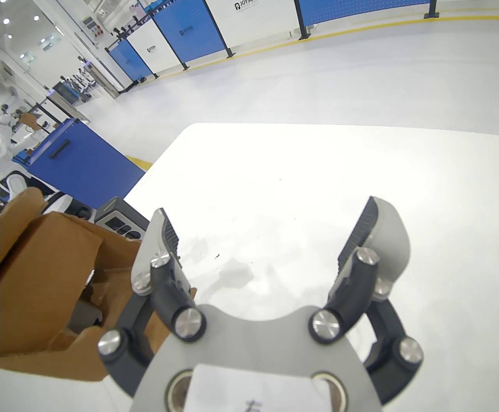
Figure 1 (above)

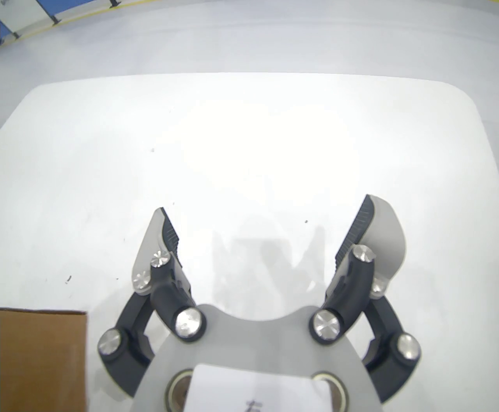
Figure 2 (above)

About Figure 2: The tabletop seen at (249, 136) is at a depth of 0.28 m.
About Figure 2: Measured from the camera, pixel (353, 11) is 1.53 m away.
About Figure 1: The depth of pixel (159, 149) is 2.16 m.
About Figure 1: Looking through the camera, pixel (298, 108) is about 1.66 m away.
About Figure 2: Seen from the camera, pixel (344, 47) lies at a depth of 1.32 m.
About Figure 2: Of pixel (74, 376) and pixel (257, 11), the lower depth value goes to pixel (74, 376).
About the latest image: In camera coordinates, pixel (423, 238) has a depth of 0.19 m.
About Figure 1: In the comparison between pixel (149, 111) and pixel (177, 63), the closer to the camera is pixel (149, 111).
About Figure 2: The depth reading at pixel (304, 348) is 0.05 m.
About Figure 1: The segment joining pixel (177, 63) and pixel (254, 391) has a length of 4.90 m.
